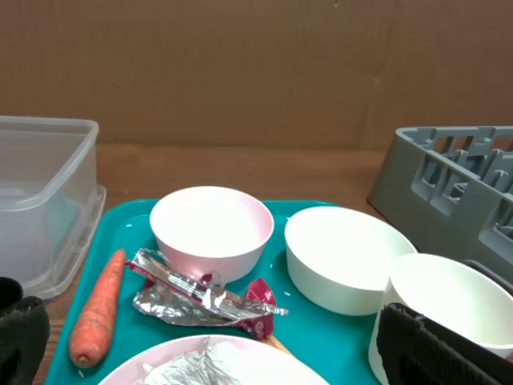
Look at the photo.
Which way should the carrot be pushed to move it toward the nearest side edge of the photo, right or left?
left
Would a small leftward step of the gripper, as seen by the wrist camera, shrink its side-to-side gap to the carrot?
yes
